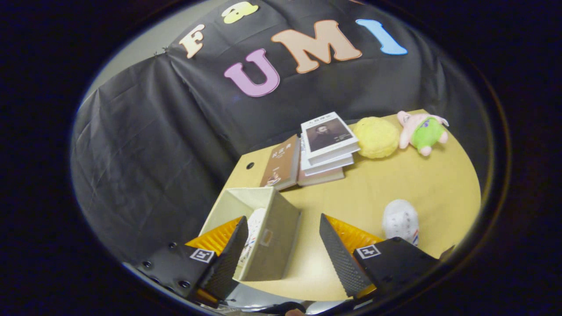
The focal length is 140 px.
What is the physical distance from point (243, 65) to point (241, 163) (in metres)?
0.74

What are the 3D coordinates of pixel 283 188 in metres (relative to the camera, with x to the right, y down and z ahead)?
(-0.005, 0.101, 0.502)

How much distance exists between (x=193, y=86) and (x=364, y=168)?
1251 mm

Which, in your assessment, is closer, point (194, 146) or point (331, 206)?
point (331, 206)

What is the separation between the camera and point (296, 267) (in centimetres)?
29.4

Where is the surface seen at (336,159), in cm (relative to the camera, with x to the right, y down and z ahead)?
(16.0, -1.3, 42.6)

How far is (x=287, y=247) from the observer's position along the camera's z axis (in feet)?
1.06

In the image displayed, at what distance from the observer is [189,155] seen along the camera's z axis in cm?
81.7

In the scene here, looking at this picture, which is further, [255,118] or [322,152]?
[255,118]

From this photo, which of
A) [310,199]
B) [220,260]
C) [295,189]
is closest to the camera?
[220,260]

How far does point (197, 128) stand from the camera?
87.0 centimetres

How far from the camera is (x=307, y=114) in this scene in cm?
81.4

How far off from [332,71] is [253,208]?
2.634ft

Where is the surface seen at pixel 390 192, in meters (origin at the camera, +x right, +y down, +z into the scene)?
(0.301, 0.096, 0.323)

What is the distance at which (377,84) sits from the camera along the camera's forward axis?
0.52m

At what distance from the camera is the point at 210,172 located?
93.6 centimetres

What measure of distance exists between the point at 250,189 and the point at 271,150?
1.405 feet

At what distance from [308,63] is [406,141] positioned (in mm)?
620

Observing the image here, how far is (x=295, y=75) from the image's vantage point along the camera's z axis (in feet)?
2.09

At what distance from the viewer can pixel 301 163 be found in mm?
502

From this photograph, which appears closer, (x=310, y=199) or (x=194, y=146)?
(x=310, y=199)

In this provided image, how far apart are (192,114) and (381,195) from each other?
118.6 centimetres

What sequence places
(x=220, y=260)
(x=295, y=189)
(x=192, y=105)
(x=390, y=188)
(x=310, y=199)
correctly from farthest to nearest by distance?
(x=192, y=105) → (x=295, y=189) → (x=310, y=199) → (x=390, y=188) → (x=220, y=260)
